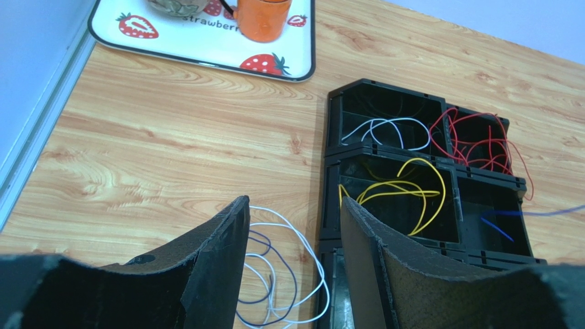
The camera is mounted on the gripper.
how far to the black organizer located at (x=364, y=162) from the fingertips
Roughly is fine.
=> ~284 mm.
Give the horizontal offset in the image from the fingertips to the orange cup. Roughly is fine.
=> Left 59 mm.
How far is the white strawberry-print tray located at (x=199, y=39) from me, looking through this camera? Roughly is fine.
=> ~492 mm.
